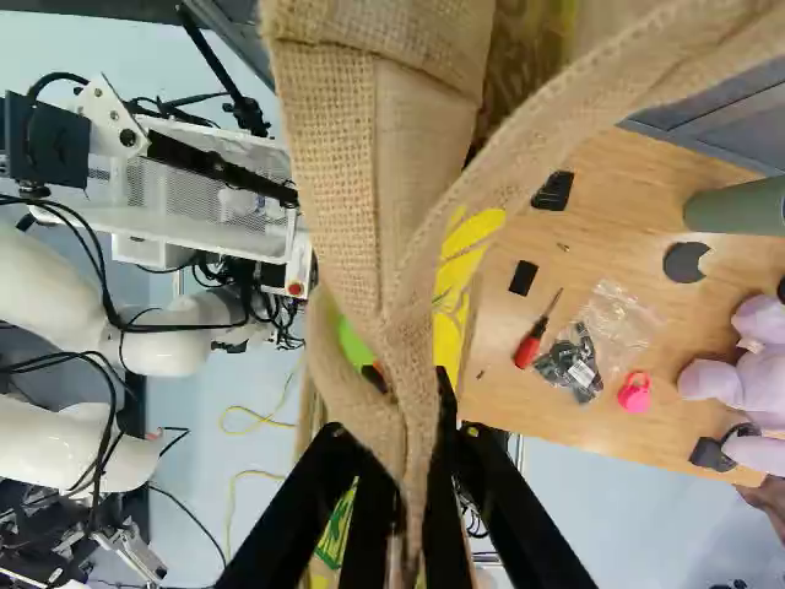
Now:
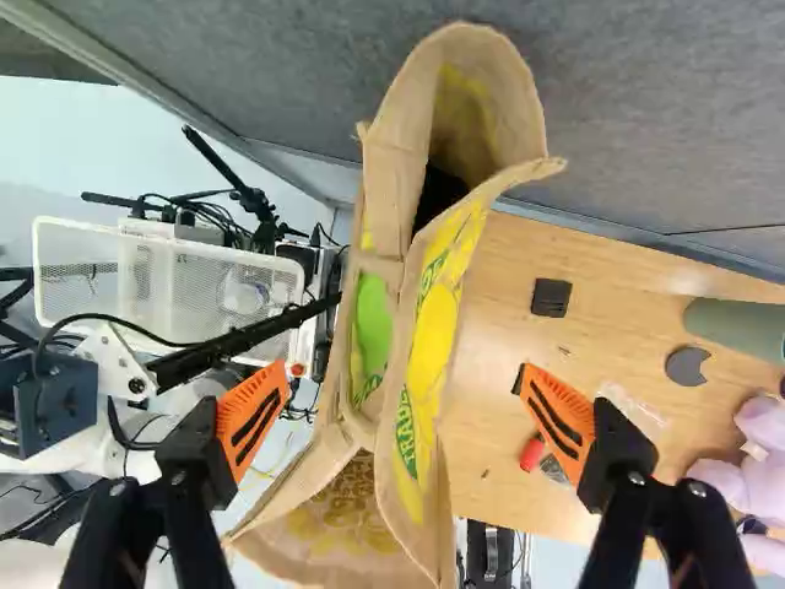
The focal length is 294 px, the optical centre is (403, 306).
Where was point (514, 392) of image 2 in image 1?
[512, 289]
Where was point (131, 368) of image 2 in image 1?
[123, 121]
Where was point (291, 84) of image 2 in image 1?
out of view
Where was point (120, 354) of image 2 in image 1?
[113, 106]
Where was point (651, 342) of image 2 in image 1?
[651, 239]
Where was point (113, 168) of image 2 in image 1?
hidden
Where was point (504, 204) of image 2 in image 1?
hidden
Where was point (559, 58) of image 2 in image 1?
out of view
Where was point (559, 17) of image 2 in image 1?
out of view
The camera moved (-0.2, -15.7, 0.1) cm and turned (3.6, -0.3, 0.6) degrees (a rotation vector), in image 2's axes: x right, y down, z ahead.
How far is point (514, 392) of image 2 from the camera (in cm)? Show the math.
Match in image 1: (512, 289)
Lens distortion: small
Corrected for the turn = (512, 289) rotated by (-3.6, 0.3, -0.6) degrees = (513, 306)
Shift in y = 306 − 392 = -86 px
Pixels from centre = 306 − 306 = 0 px
Depth = (focal length × move down − pixels from centre × move ahead) ÷ shift = (294 × (-15.7) − 0 × 0.1) ÷ (-86) = (-4615.8 − 0) ÷ (-86) = -4615.8 ÷ (-86) = 53.7 cm
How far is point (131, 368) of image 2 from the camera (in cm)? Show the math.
Match in image 1: (123, 121)
Lens distortion: too large to triangulate
Depth by eye ≈ 20.3 cm
